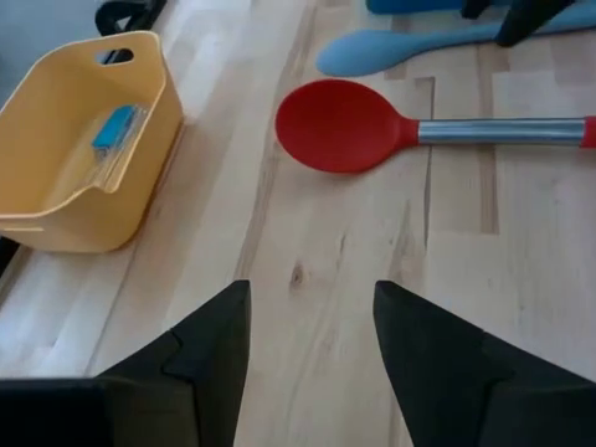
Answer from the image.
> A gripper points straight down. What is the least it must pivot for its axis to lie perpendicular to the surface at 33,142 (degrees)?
85 degrees
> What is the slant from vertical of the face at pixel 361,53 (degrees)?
75 degrees
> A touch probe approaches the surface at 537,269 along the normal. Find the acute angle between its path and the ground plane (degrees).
90 degrees
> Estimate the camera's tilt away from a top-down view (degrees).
35 degrees
